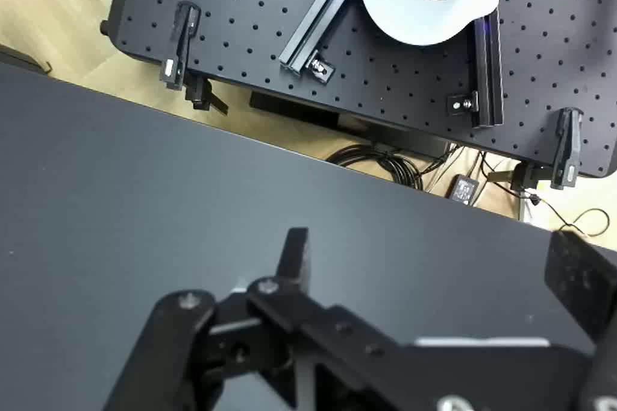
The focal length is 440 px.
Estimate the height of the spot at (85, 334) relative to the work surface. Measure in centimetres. approximately 0.0cm
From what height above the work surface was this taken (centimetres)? approximately 55.8cm
